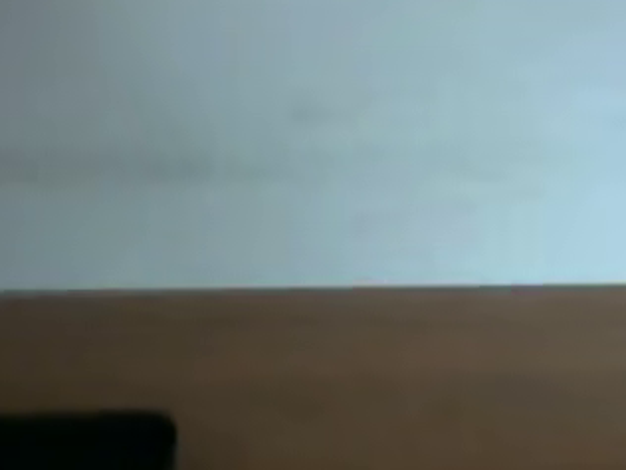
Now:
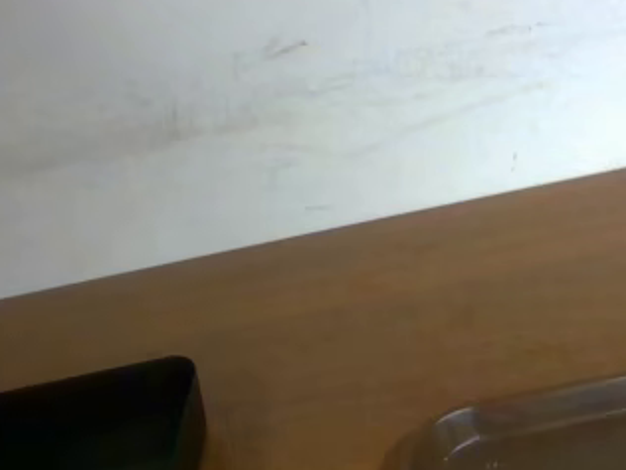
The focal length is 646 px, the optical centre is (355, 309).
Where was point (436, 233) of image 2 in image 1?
[421, 316]
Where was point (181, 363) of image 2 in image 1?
[164, 423]
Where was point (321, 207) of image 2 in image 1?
[316, 267]
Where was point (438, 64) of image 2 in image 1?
[453, 160]
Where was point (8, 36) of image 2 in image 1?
[46, 49]
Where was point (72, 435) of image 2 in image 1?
[40, 467]
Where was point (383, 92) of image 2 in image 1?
[396, 174]
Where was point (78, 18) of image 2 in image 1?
[118, 47]
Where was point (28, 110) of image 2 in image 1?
[49, 120]
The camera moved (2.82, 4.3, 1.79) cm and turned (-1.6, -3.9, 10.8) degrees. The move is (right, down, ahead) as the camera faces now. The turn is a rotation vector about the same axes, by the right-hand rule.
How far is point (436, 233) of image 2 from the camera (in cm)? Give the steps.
Same point in image 1: (421, 316)
Lens distortion: small
Corrected for the turn = (421, 316) rotated by (1.6, 3.9, -10.8) degrees = (464, 281)
Shift in y = 281 - 233 = 48 px
Pixels from centre = 281 - 309 = -28 px
Depth = (focal length * move down - pixels from centre * move ahead) / shift = (646 * 4.3 - (-28) * 1.79) / 48 = (2777.8 - (-50.12)) / 48 = 2827.92 / 48 = 58.9 cm
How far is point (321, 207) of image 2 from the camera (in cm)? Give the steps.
Same point in image 1: (316, 267)
Lens distortion: small
Corrected for the turn = (316, 267) rotated by (1.6, 3.9, -10.8) degrees = (351, 253)
Shift in y = 253 - 207 = 46 px
Pixels from centre = 253 - 309 = -56 px
Depth = (focal length * move down - pixels from centre * move ahead) / shift = (646 * 4.3 - (-56) * 1.79) / 46 = (2777.8 - (-100.24)) / 46 = 2878.04 / 46 = 62.6 cm
